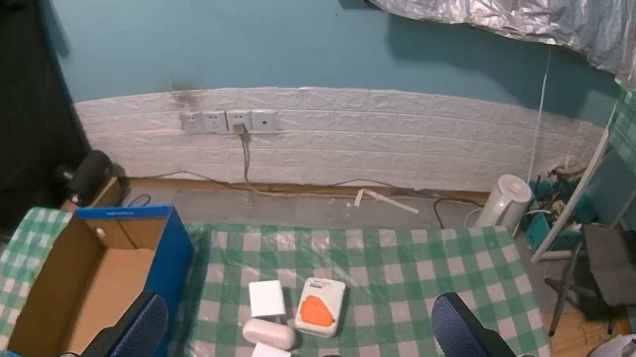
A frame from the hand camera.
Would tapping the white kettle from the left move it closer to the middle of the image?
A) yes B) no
B
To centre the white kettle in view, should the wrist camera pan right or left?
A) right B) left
A
